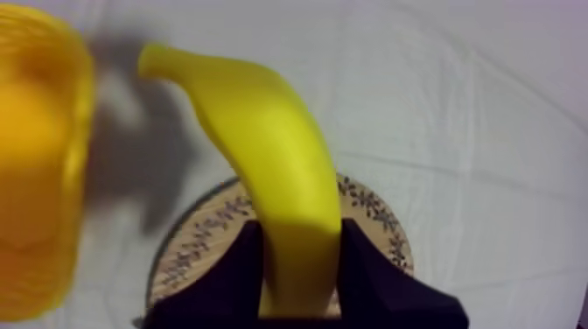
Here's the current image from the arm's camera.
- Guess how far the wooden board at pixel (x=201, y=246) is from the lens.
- Close to 31.7 centimeters.
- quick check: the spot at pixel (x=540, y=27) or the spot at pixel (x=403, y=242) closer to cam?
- The spot at pixel (x=403, y=242) is closer to the camera.
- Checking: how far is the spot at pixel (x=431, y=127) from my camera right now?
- About 43.6 centimeters.
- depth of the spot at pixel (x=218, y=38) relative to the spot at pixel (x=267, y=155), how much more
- That's about 21.9 centimeters.
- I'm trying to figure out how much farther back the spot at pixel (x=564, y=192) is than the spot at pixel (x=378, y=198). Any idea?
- Around 22.3 centimeters, I think.
